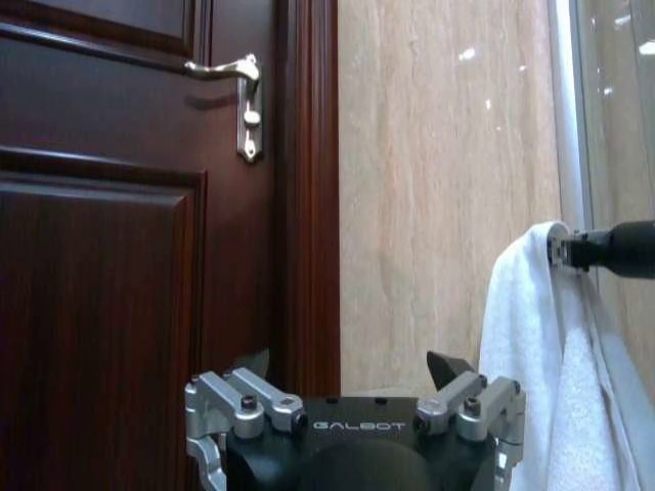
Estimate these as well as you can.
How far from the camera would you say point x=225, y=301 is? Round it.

The z-distance from the camera to point x=225, y=301 is 52 centimeters.

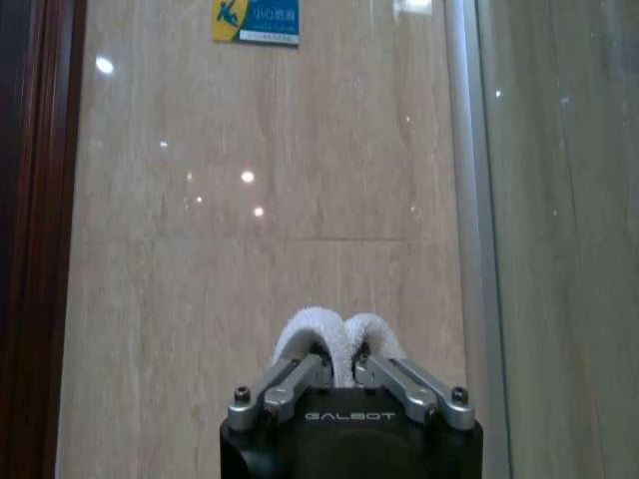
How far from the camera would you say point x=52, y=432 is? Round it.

The z-distance from the camera to point x=52, y=432 is 33 centimeters.

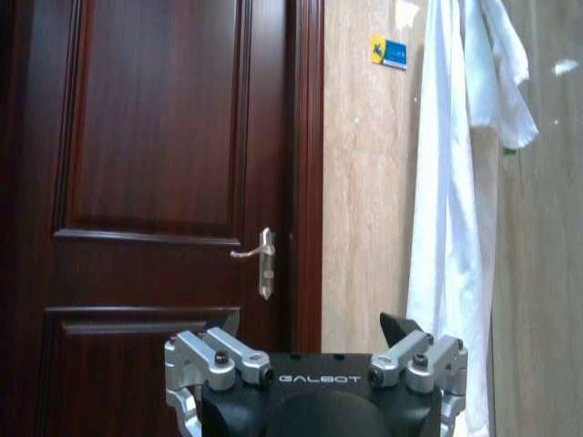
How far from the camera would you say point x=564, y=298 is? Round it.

The z-distance from the camera to point x=564, y=298 is 97 centimeters.

